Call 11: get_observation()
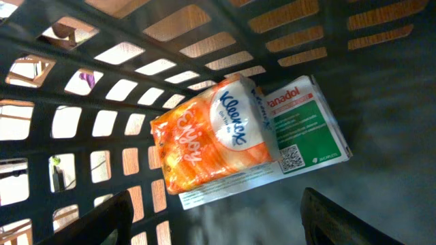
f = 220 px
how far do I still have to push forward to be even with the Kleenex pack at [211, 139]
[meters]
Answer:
approximately 0.034 meters
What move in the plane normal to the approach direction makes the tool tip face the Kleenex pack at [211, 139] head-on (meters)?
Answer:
0.003 meters to the left / 0.011 meters up
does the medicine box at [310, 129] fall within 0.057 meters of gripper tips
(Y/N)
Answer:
N
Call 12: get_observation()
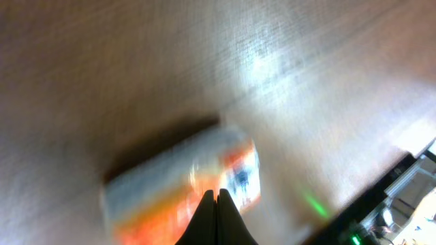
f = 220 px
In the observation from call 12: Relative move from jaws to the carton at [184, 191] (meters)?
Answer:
0.014 meters to the left / 0.001 meters up / 0.005 meters forward
